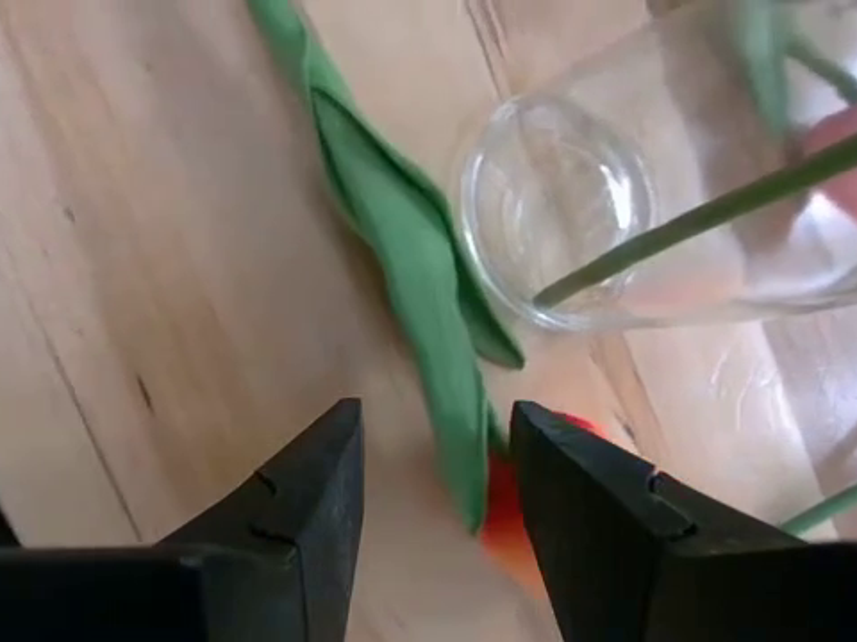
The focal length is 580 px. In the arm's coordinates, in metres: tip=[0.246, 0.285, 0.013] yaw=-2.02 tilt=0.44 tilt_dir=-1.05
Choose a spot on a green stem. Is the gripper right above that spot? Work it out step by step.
Green stem: pixel (802, 52)
Where the gripper would land: (425, 408)
Gap right in the image ~ 0.124 m
Gap up in the image ~ 0.098 m
Image right, in the arm's axes = (cos(yaw), sin(yaw)) = (cos(-2.02), sin(-2.02)) = (-0.434, -0.901)
Image up, in the arm's axes = (-sin(yaw), cos(yaw)) = (0.901, -0.434)
Move = gap right * image right + gap up * image up = 0.124 * (-0.434, -0.901) + 0.098 * (0.901, -0.434) = (0.034, -0.154) m
New position = tip + move = (0.246, 0.285) + (0.034, -0.154) = (0.280, 0.131) m
Length of the move = sqrt(0.034**2 + (-0.154)**2) = 0.158 m
Lined up (within 0.02 m)? 0.158 >= 0.02, so no
